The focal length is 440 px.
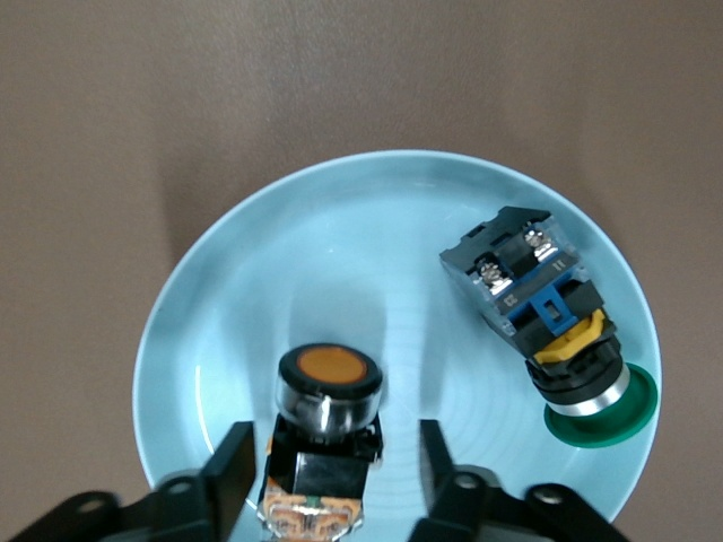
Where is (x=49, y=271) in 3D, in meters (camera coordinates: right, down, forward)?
(-0.114, -0.002, 0.157)

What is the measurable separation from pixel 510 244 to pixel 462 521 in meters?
0.07

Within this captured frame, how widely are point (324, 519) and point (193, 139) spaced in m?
0.14

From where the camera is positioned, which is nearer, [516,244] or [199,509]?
[199,509]

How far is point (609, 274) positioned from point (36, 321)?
0.673ft

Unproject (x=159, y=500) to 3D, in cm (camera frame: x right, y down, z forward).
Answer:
(-5.1, 5.6, 10.9)

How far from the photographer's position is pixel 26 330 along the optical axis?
16.2 cm

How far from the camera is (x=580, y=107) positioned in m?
0.15

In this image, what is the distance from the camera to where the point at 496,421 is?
0.17m

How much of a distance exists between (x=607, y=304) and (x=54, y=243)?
0.20m

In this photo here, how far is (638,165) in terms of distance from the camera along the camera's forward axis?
0.511ft

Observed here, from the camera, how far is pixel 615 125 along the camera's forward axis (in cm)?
15.2

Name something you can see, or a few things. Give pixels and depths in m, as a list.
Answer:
- blue plate (373, 272): 0.159 m
- orange switch (322, 434): 0.143 m
- green-capped switch (548, 322): 0.128 m

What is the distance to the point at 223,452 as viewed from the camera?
0.14 meters

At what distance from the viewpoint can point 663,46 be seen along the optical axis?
0.15 m

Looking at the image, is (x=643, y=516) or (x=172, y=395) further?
(x=643, y=516)

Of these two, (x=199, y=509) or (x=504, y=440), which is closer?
(x=199, y=509)

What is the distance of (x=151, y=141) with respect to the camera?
0.487ft
